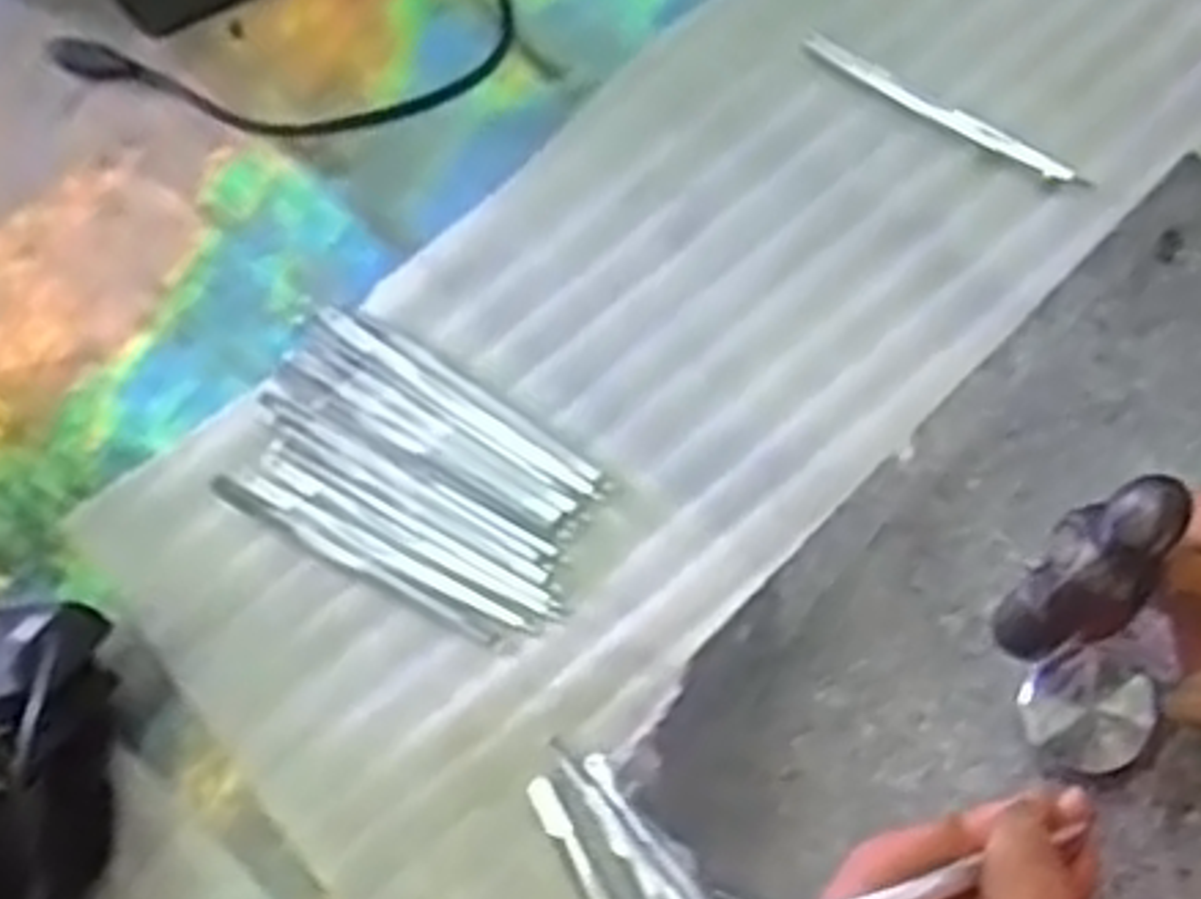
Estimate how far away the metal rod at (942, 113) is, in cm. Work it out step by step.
Endpoints: (802, 43), (1076, 184)
True size ≈ 10.3 cm
Size in the image = √((1076 − 802)² + (184 − 43)²) = 308 px
Focal length ≈ 1530 px
Distance from the camera = focal length × true size ÷ size in the image = 1530 × 10.3 ÷ 308 = 51.2 cm
